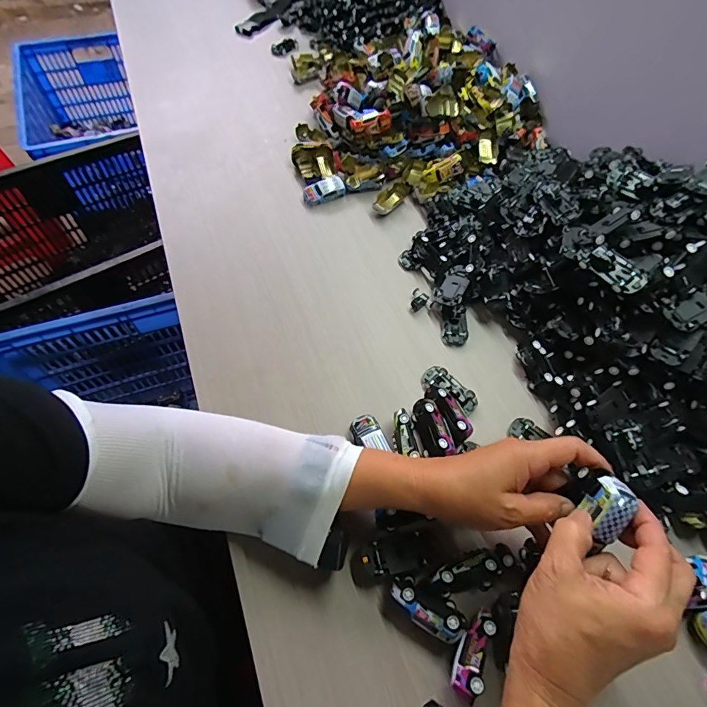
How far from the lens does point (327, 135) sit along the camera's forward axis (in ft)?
2.043

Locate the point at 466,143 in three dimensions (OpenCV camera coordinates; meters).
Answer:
(0.168, -0.311, 0.599)

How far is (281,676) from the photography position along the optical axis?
31.7 cm

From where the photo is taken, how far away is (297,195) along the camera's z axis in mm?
568

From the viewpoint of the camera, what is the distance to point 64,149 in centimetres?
104.3

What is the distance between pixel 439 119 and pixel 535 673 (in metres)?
0.638

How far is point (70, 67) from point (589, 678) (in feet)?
6.183

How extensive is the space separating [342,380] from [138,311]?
58.9 centimetres

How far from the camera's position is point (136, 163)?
3.811 ft

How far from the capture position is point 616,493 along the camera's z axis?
0.931 ft

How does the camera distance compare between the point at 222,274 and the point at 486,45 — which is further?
the point at 486,45

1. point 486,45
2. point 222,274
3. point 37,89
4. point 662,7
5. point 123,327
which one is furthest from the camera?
point 37,89

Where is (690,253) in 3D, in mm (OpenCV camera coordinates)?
(302, -89, 362)

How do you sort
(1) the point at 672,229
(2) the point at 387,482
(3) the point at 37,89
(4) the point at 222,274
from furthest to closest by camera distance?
(3) the point at 37,89 → (4) the point at 222,274 → (1) the point at 672,229 → (2) the point at 387,482

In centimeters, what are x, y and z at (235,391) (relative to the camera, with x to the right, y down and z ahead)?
(-12.7, 4.0, 44.0)

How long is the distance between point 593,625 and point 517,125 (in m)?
0.636

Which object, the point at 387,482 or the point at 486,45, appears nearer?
the point at 387,482

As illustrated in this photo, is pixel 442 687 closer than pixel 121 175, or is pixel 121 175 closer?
pixel 442 687

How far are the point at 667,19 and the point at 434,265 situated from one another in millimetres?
1134

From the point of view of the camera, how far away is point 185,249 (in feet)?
1.707

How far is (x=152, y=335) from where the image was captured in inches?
36.69

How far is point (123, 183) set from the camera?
1.185 metres

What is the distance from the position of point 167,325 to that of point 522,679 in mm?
850
